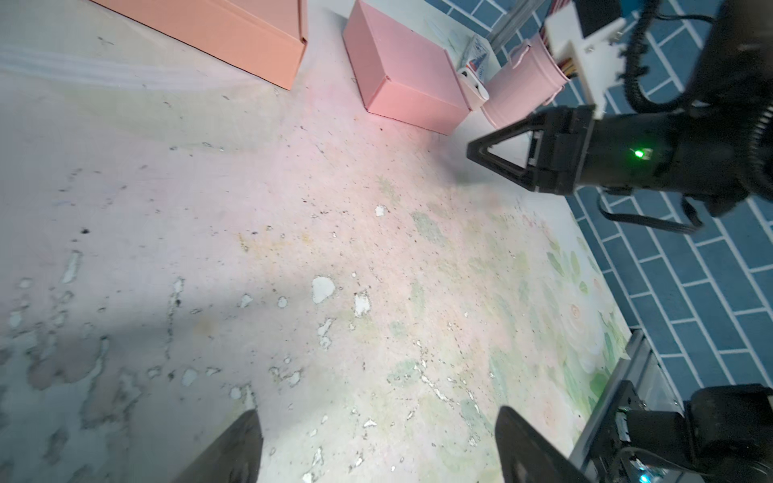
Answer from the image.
### how much up/down does the arm need to go, in the gripper's own frame, to face the box located at x=404, y=67 straight on
I need it in cm. Tell me briefly.
13.6 cm up relative to the gripper axis.

### Whether the box located at x=404, y=67 is to the gripper's right.
Yes.

### Robot, how far forward along the gripper's pointing direction is the box located at x=404, y=67 from your fingertips (cm)? Tell me briefly.
About 30.5 cm, forward only.

